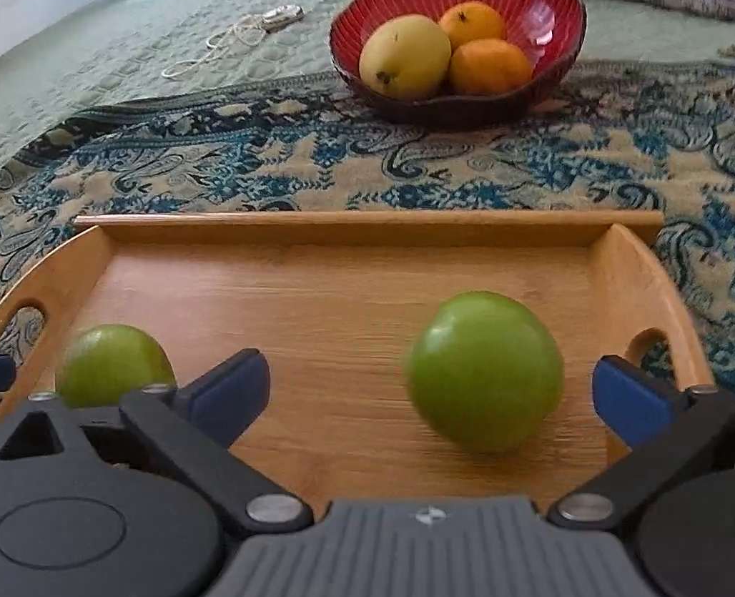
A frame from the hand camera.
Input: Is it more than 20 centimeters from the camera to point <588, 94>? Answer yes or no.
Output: yes
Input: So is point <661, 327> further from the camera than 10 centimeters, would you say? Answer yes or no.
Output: yes
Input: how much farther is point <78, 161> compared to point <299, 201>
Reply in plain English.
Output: The camera's distance to point <78, 161> is greater than its distance to point <299, 201> by 11.6 centimeters.
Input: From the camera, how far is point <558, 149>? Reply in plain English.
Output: The distance from the camera to point <558, 149> is 33.2 centimeters.
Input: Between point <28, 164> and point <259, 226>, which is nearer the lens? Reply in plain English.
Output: From the camera's viewpoint, the closer of point <259, 226> and point <28, 164> is point <259, 226>.
